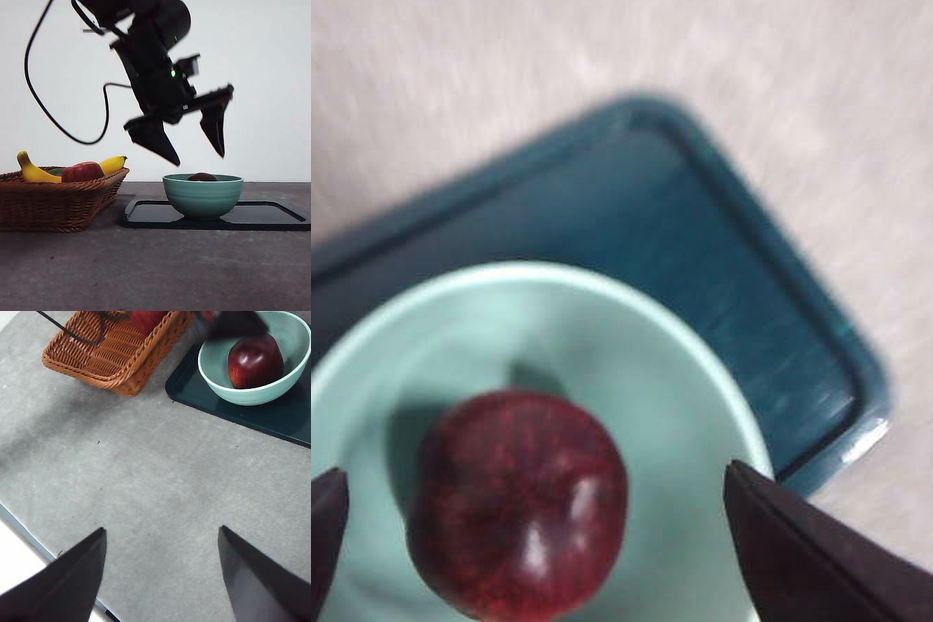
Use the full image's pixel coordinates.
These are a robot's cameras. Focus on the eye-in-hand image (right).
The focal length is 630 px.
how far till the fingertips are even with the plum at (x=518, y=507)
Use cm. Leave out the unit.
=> 2.0
